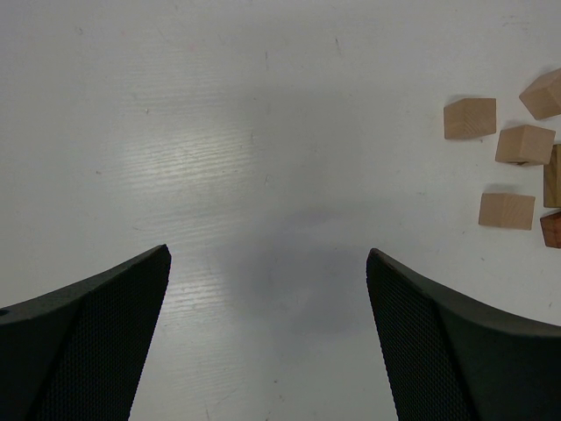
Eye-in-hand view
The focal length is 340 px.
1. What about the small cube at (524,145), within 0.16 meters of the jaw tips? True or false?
False
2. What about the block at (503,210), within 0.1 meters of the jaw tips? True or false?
False
